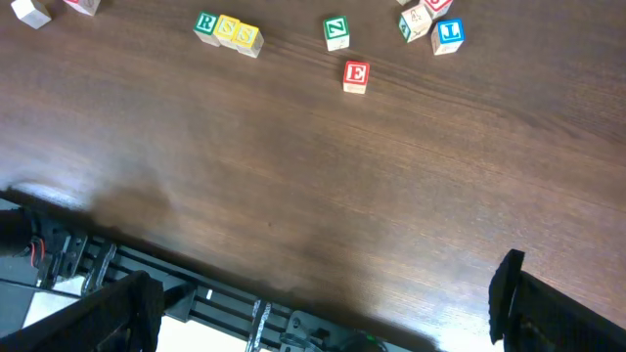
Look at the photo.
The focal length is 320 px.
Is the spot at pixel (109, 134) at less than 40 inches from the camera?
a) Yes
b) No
a)
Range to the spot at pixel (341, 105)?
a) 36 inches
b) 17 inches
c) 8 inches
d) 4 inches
b)
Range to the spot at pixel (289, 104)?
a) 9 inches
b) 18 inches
b)
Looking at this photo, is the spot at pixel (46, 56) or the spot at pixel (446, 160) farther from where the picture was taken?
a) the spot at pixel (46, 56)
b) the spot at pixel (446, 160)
a)
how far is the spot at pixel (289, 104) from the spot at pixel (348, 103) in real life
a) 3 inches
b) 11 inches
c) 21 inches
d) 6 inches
a)
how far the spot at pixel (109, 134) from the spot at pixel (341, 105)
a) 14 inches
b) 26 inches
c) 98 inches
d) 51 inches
a)
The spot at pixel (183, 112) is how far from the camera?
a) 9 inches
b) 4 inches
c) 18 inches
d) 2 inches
c)
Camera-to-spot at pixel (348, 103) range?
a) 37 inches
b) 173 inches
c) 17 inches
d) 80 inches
c)
